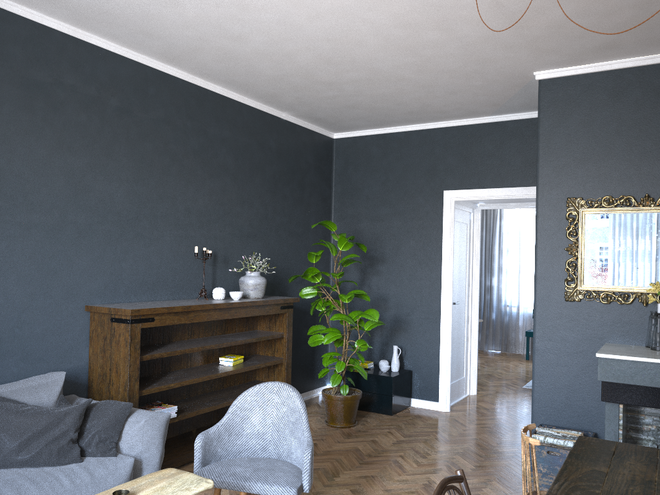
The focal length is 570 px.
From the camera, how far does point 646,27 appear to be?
353 cm

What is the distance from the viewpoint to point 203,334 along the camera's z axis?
479 centimetres

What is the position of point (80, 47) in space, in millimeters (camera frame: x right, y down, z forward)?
(-1666, -1395, 3811)

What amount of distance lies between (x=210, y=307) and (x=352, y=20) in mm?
2225

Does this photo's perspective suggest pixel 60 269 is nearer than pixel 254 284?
Yes

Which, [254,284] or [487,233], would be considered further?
[487,233]

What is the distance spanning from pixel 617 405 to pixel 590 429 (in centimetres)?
68

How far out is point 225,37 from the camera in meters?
3.86

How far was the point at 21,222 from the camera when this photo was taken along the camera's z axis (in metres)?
3.49

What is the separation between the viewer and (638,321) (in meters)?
4.02

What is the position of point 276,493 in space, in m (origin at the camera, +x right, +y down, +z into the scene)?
(-0.26, 1.15, 2.78)

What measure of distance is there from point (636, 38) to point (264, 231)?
3418 mm

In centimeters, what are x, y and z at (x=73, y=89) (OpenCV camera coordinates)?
(-169, -110, 377)

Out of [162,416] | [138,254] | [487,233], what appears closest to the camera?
[162,416]

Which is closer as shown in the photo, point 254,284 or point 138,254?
point 138,254

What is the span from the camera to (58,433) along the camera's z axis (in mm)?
2944

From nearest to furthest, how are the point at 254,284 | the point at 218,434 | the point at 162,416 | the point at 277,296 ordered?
1. the point at 218,434
2. the point at 162,416
3. the point at 254,284
4. the point at 277,296

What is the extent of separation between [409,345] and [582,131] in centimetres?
285

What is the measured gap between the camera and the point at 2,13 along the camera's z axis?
11.1ft

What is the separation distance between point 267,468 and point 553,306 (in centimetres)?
252

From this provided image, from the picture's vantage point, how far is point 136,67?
4212 mm

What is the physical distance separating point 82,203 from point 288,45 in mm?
1769

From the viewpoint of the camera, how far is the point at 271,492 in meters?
2.78
